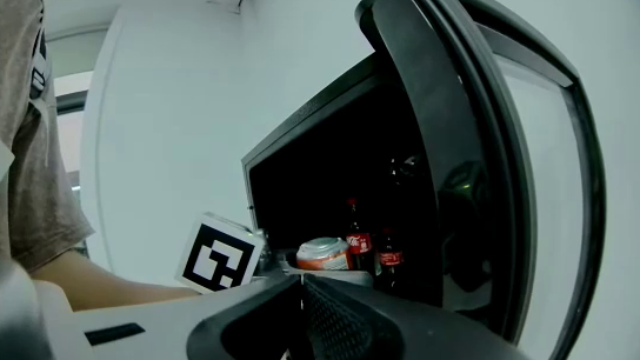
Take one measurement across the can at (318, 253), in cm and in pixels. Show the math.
Physical size: about 5.8 cm
Edges: (295, 254), (346, 253)
Apparent size = sqrt((346 - 295)^2 + (254 - 253)^2) = 51 px
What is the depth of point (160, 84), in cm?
76.6
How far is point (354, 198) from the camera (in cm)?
40.5
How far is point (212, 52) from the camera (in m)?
0.95
